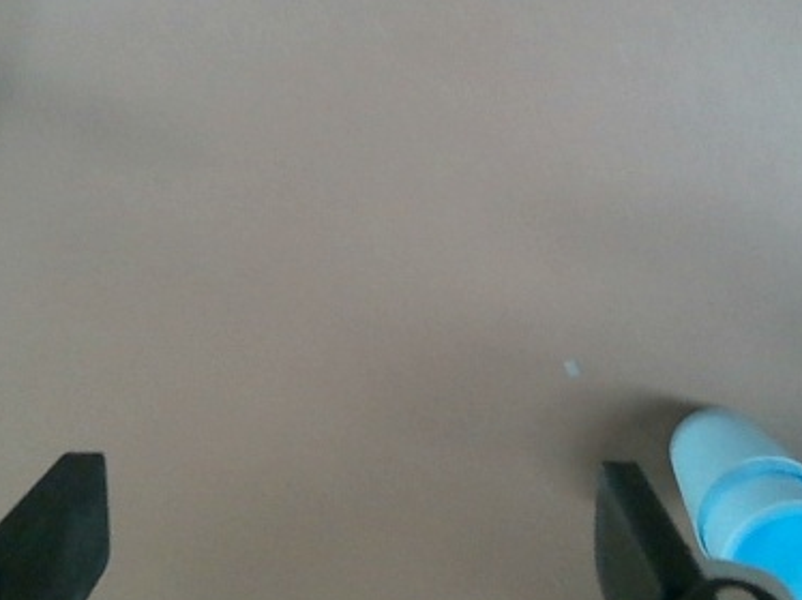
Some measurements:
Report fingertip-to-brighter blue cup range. 346 mm
